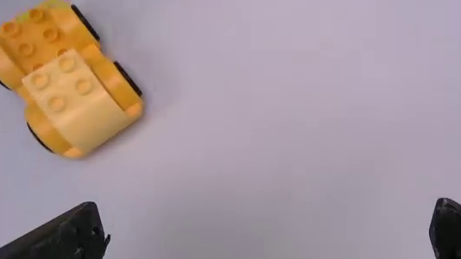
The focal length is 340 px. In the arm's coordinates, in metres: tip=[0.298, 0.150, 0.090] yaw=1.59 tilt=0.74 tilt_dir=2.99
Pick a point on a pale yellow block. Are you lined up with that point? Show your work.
Pale yellow block: pixel (66, 89)
Where the gripper would land if it went straight down: (238, 204)
Offset right in the image ≈ -0.098 m
Offset up in the image ≈ 0.061 m
Image right, in the arm's axes = (cos(yaw), sin(yaw)) = (cos(1.59), sin(1.59)) = (-0.019, 1.000)
Image up, in the arm's axes = (-sin(yaw), cos(yaw)) = (-1.000, -0.019)
Move = offset right × image right + offset up × image up = -0.098 × (-0.019, 1.000) + 0.061 × (-1.000, -0.019) = (-0.059, -0.099) m
Goal = tip + move = (0.298, 0.150) + (-0.059, -0.099) = (0.239, 0.051) m
Distance to move = √((-0.059)² + (-0.099)²) = 0.115 m
Lined up (within 0.02 m)? 0.115 ≥ 0.02, so no
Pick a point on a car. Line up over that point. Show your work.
Car: pixel (46, 56)
Where the gripper would land if it went straight down: (238, 204)
Offset right in the image ≈ -0.119 m
Offset up in the image ≈ 0.086 m
Image right, in the arm's axes = (cos(yaw), sin(yaw)) = (cos(1.59), sin(1.59)) = (-0.019, 1.000)
Image up, in the arm's axes = (-sin(yaw), cos(yaw)) = (-1.000, -0.019)
Move = offset right × image right + offset up × image up = -0.119 × (-0.019, 1.000) + 0.086 × (-1.000, -0.019) = (-0.084, -0.121) m
Goal = tip + move = (0.298, 0.150) + (-0.084, -0.121) = (0.214, 0.029) m
Distance to move = √((-0.084)² + (-0.121)²) = 0.147 m
Lined up before moving (within 0.02 m)? 0.147 ≥ 0.02, so no
